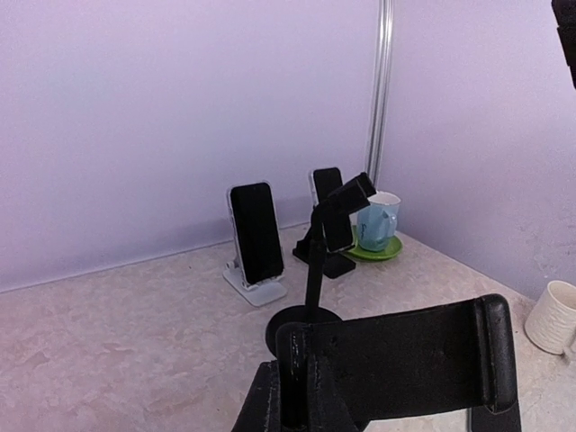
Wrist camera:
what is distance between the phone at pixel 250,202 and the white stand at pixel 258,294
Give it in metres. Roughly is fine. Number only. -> 0.15
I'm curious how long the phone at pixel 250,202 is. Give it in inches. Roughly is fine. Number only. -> 6
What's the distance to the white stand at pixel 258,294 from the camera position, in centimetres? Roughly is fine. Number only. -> 49
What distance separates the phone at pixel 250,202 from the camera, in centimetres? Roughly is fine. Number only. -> 46
